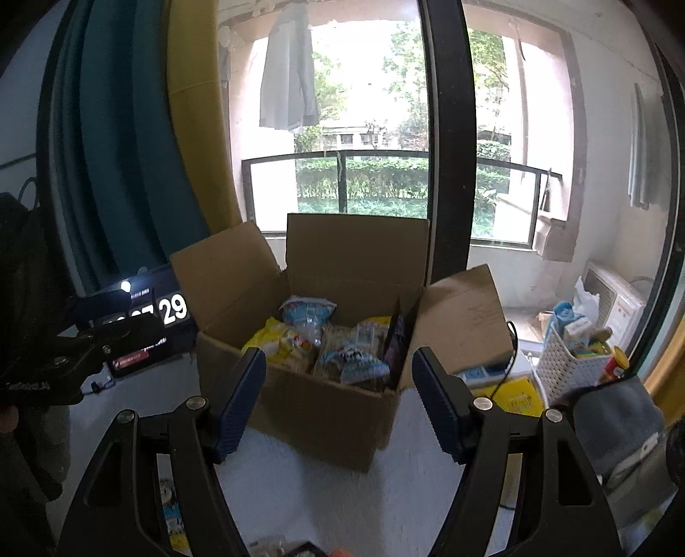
From where this photo was taken, how far away is point (x=480, y=275)? [cm] Number only. -> 33.3
From where this photo was taken, how far away is point (x=177, y=85)? [cm] Number only. -> 26.1
From where this photo was taken, how far away is point (x=172, y=263)? [cm] Number only. -> 30.7
From where this photo was taken, how far away is point (x=412, y=309)? [cm] Number only. -> 43.7
From where this photo was taken, how far away is point (x=456, y=429)? [cm] Number only. -> 6.6
From where this photo was taken, how far away is point (x=231, y=150)? [cm] Number only. -> 160.3
I want to know how far point (x=387, y=304) is from the camera. [cm] Number only. -> 45.5
